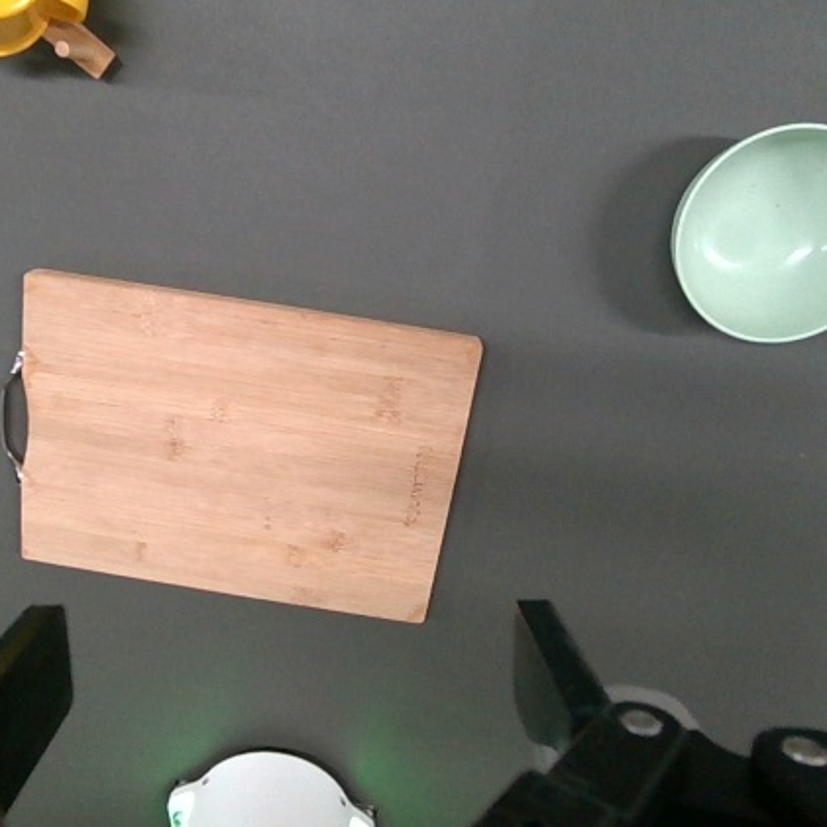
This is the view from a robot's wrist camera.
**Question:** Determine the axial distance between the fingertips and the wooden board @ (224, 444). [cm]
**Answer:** Approximately 40.7 centimeters.

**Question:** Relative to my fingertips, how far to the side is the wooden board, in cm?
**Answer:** 7.8 centimeters left.

